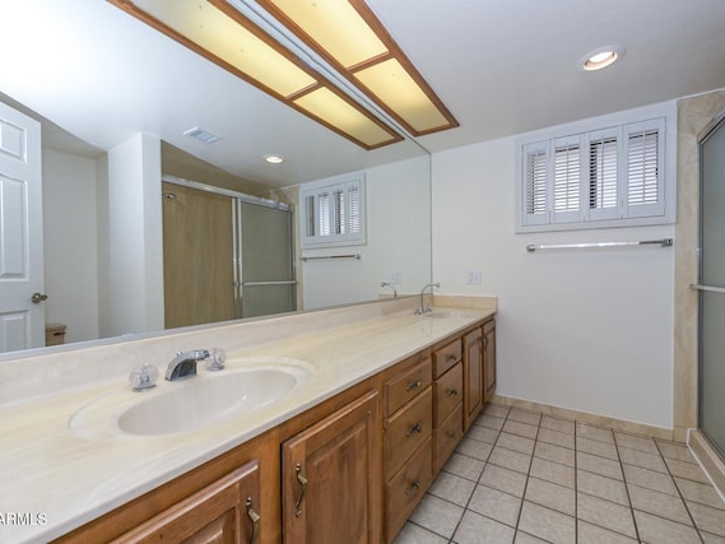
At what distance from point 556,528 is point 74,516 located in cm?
170

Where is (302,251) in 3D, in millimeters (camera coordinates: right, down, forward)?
(-330, -113, 1727)

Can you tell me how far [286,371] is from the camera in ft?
3.46

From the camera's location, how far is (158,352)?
1038 millimetres

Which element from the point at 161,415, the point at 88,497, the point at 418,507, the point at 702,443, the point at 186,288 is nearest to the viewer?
the point at 88,497

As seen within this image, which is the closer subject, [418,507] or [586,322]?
[418,507]

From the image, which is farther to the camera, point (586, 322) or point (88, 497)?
point (586, 322)

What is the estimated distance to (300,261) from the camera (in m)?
1.70

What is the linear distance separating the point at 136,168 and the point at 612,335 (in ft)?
9.11

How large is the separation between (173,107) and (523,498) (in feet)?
7.45

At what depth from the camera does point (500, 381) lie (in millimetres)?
2509

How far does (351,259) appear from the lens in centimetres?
203

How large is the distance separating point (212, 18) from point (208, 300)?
3.54ft

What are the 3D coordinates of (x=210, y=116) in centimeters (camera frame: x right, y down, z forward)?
(-62, -64, 128)

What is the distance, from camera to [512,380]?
246 centimetres

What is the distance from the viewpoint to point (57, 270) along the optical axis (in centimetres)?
88

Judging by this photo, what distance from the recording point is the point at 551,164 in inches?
88.5

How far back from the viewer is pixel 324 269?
5.97 ft

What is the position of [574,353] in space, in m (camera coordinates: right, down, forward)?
(1.51, 0.58, 2.24)

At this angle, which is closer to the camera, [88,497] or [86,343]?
[88,497]

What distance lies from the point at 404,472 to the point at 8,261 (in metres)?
1.42

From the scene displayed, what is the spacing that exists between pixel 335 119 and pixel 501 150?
138 cm

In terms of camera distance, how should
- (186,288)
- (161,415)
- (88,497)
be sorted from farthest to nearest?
1. (186,288)
2. (161,415)
3. (88,497)
